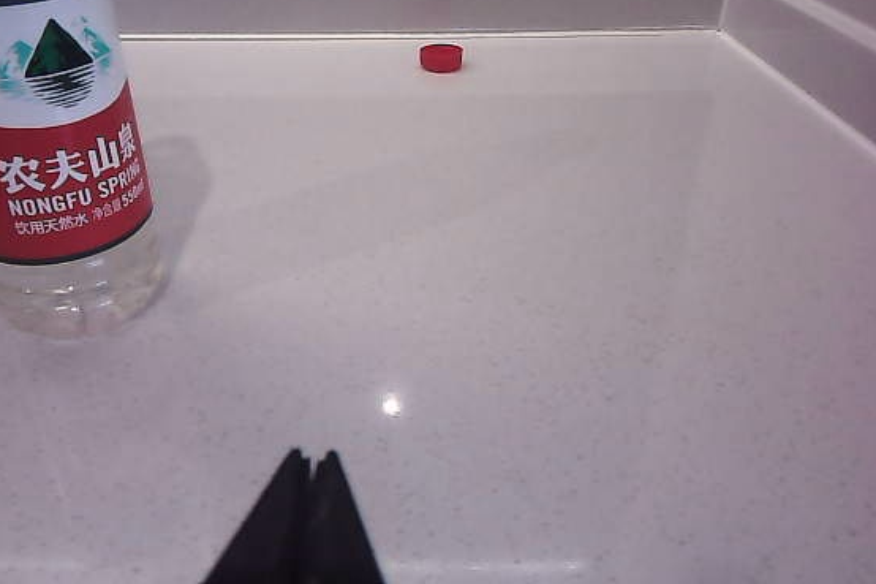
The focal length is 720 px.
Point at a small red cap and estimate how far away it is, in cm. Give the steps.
Position in the image: (441, 57)
Opposite edges: (419, 58), (462, 58)
Span in pixels = 462 - 419 = 43 px
True span ≈ 3.3 cm
Depth = focal length * true span / span in pixels = 720 * 3.3 / 43 = 55.3 cm
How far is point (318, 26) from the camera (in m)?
0.635
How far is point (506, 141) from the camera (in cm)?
43.6
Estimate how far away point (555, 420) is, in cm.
23.8
